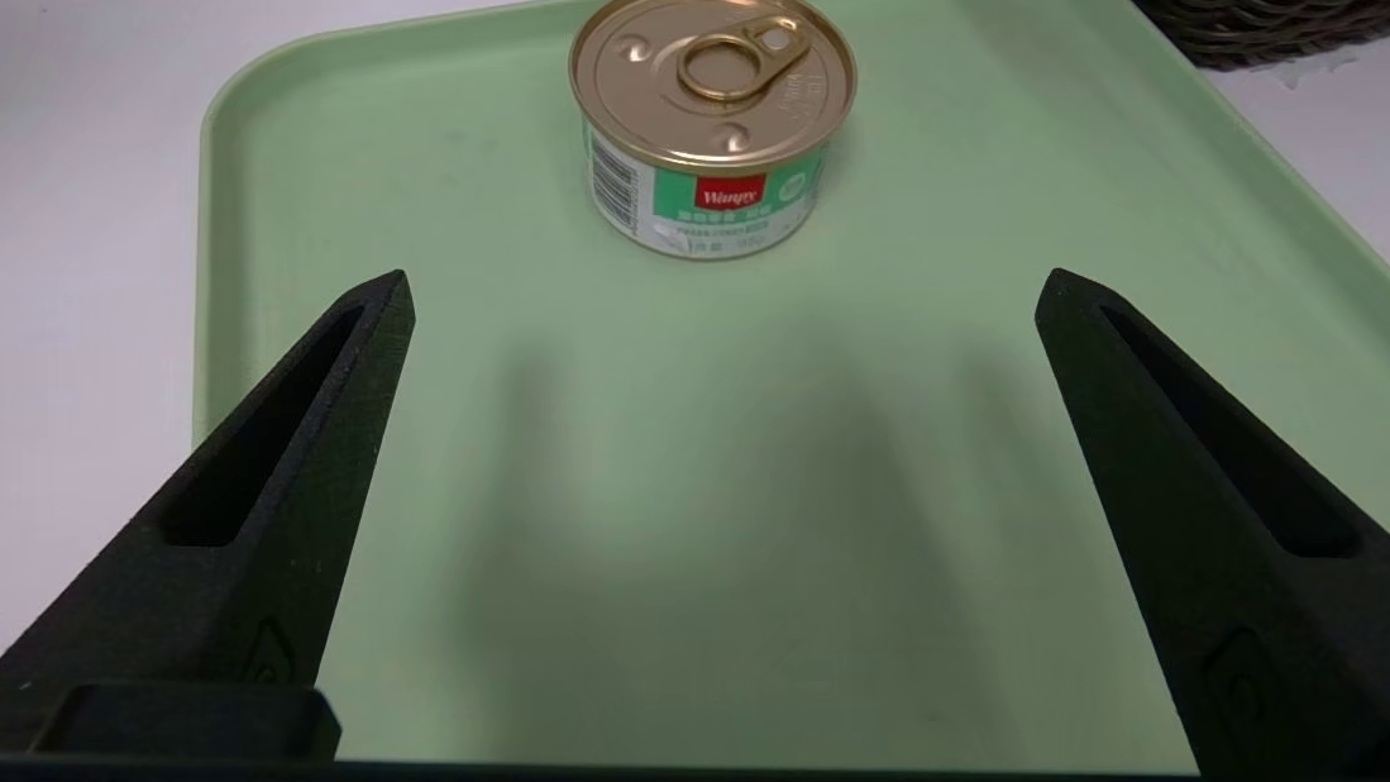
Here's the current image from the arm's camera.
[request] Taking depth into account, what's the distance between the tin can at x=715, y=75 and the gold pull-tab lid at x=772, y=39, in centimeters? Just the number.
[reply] 1.8
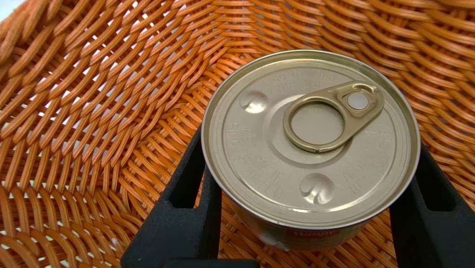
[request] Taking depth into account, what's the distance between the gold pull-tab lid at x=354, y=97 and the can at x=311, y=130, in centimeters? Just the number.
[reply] 1.8
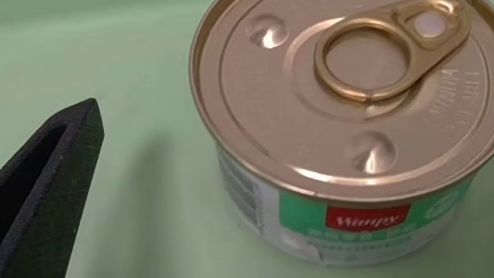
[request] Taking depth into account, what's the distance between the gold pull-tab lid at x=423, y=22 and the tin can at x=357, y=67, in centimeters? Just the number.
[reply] 1.8
